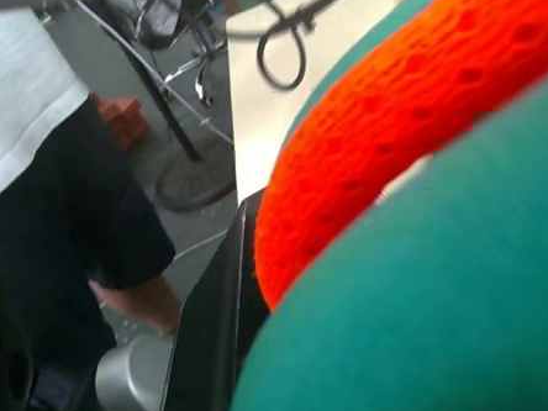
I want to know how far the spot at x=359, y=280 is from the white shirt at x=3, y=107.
25.4 inches

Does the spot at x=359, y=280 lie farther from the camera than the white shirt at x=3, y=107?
No

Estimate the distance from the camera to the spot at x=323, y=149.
2.6 inches

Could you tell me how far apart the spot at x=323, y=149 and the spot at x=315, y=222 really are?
0.4 inches

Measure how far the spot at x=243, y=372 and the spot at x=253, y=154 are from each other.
14.8 inches

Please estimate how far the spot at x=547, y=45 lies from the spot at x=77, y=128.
28.5 inches

